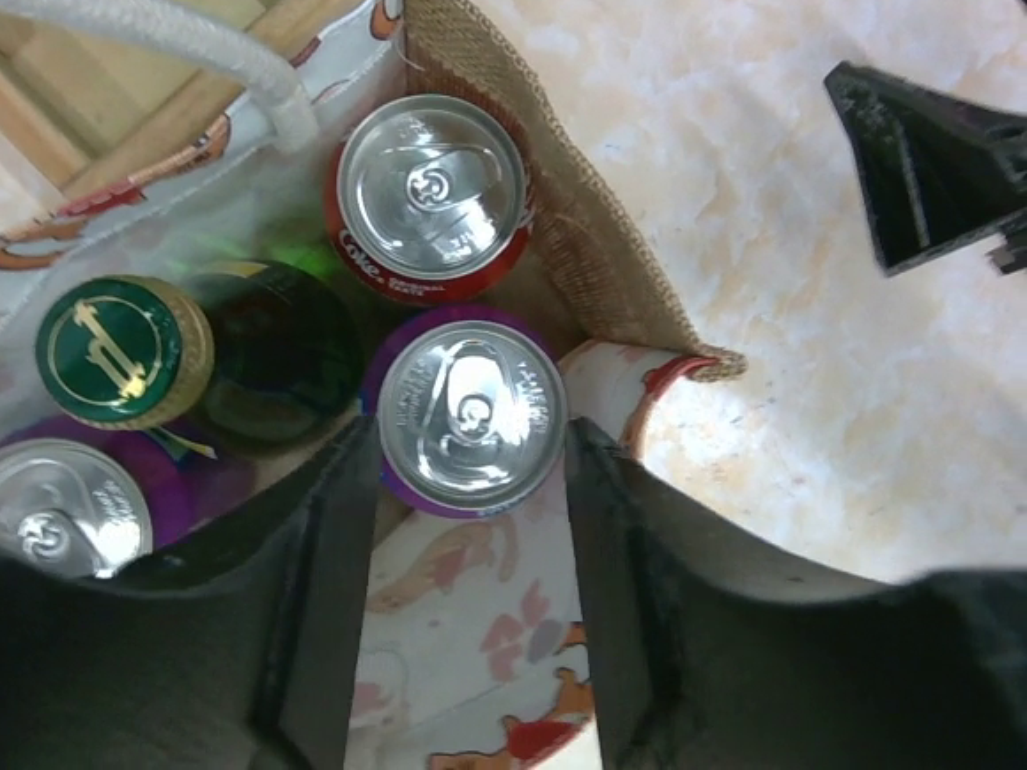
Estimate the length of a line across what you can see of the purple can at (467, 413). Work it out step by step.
True span ≈ 6.1 cm
Opposite edges: (439, 308), (494, 511)
Span in pixels = sqrt((494 - 439)^2 + (511 - 308)^2) = 210 px
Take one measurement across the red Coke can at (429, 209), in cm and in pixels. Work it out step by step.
True span ≈ 5.9 cm
Opposite edges: (429, 94), (429, 303)
Span in pixels = 303 - 94 = 209 px
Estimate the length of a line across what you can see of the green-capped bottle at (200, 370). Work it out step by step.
True span ≈ 3.9 cm
Opposite edges: (200, 273), (200, 427)
Span in pixels = 427 - 273 = 154 px
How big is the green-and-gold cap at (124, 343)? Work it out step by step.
True span ≈ 2.6 cm
Opposite edges: (124, 277), (124, 429)
Span in pixels = 429 - 277 = 152 px
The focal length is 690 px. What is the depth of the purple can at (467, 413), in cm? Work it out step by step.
Depth = focal length * true span / span in pixels = 690 * 6.1 / 210 = 20.0 cm
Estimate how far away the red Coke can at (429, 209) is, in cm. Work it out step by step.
Depth = focal length * true span / span in pixels = 690 * 5.9 / 209 = 19.5 cm
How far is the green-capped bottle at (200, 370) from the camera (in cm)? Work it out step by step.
Depth = focal length * true span / span in pixels = 690 * 3.9 / 154 = 17.5 cm
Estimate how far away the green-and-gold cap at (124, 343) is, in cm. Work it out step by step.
Depth = focal length * true span / span in pixels = 690 * 2.6 / 152 = 11.8 cm
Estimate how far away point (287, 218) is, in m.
0.249
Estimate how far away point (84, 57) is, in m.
0.295
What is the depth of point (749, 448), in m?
0.322
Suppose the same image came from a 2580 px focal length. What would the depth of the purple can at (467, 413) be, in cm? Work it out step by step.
Depth = focal length * true span / span in pixels = 2580 * 6.1 / 210 = 74.9 cm
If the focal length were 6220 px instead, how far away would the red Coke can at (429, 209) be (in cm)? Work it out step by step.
Depth = focal length * true span / span in pixels = 6220 * 5.9 / 209 = 175.6 cm
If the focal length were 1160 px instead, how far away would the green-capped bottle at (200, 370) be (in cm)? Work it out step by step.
Depth = focal length * true span / span in pixels = 1160 * 3.9 / 154 = 29.4 cm
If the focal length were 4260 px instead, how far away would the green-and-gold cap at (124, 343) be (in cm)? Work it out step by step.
Depth = focal length * true span / span in pixels = 4260 * 2.6 / 152 = 72.9 cm
